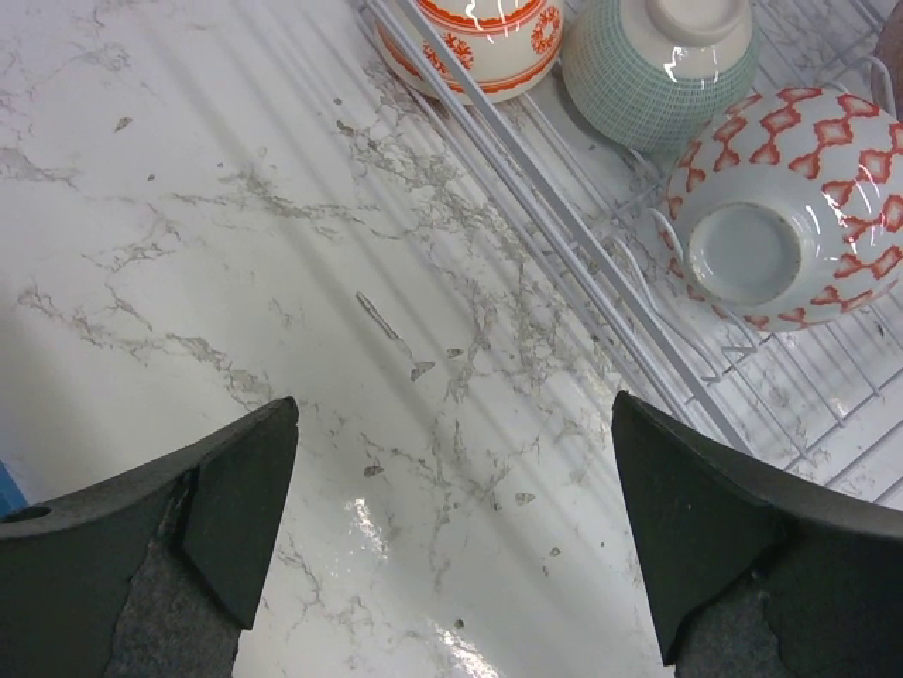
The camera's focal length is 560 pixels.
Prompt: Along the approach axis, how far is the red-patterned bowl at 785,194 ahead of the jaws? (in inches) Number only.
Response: 4.2

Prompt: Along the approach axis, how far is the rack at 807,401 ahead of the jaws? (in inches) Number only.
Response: 4.0

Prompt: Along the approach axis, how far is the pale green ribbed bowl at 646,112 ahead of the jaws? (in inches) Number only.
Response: 8.1

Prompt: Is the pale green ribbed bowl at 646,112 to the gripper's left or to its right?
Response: right

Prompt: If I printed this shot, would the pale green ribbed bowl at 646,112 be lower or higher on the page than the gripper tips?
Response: higher

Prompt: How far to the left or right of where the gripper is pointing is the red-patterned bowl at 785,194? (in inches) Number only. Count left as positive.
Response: -5.3

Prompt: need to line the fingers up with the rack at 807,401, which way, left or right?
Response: right

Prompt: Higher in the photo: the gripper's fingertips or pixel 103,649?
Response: the gripper's fingertips

